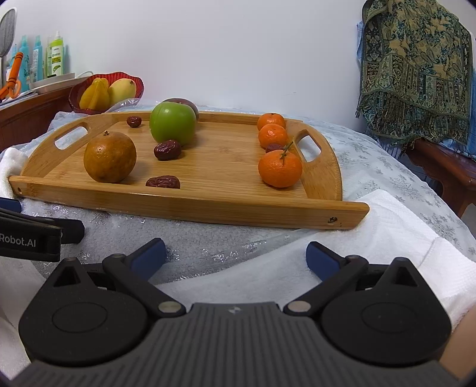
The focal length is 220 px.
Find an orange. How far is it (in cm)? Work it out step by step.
Location: (271, 133)
Edge pixels: (258, 137), (287, 133)
Size in pixels = sqrt((287 - 258)^2 + (137 - 133)^2) = 29 px
True size: about 3.7 cm
Distance from the camera = focal length * true size / size in pixels = 220 * 3.7 / 29 = 28.1 cm
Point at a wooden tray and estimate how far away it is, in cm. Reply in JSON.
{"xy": [255, 204], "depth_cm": 15.3}
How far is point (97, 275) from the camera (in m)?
0.075
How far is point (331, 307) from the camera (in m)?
0.054
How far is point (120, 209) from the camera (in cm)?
16.4
